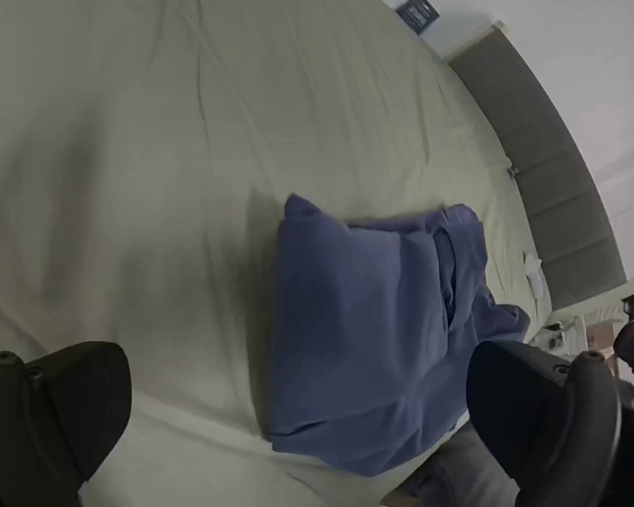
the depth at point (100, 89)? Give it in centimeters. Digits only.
12.0
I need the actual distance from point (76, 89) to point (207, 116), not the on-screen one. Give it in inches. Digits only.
3.2
